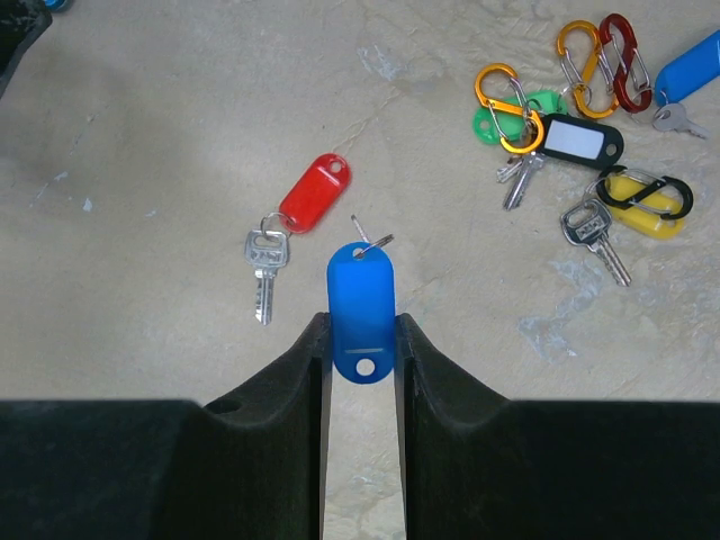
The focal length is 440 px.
If each object's y is its pixel distance from the top edge of the image, which is nearer zero, the blue-tagged key seen at column 695, row 68 or the red-tagged key seen at column 326, row 179?

the blue-tagged key

If this photo were flipped top-to-bottom, would the blue tag seen at column 361, row 284 be to the left or right of the blue-tagged key seen at column 695, row 68?

left

To switch this shot from landscape to portrait, suppose you rotate it a quarter turn to the left, counterclockwise. Would the blue tag seen at column 361, row 284 then sit below or above the blue-tagged key seen at column 695, row 68?

below

Treating the image as a 2D array with row 0 at the bottom, is the red-tagged key seen at column 326, row 179 in a higher-numbered row than the blue-tagged key seen at column 695, row 68?

no

If the camera fired its flash, would the red-tagged key seen at column 326, row 179 catch more of that light than the blue tag seen at column 361, row 284?

no

With +z pointing forward from the camera, does the blue-tagged key seen at column 695, row 68 have the greater z coordinate compared with the blue tag seen at column 361, row 284?

yes

